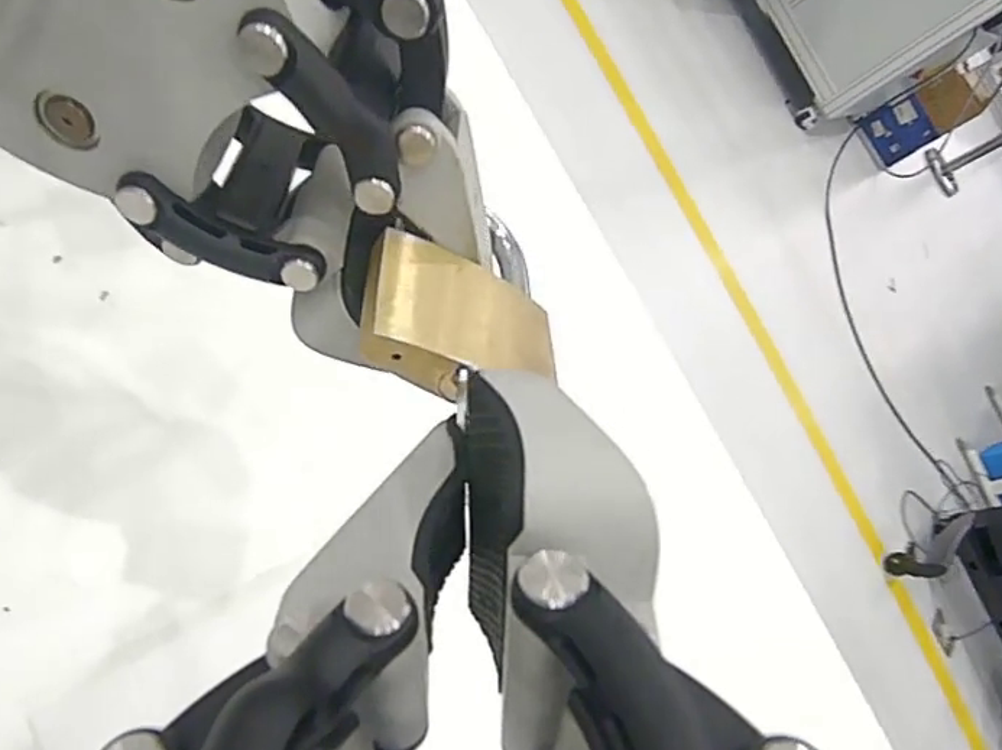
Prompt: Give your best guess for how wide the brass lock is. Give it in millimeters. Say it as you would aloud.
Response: twenty-eight millimetres

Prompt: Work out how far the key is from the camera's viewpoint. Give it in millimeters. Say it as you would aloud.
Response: one hundred forty-eight millimetres

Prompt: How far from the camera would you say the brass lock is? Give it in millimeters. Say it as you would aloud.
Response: one hundred forty-four millimetres

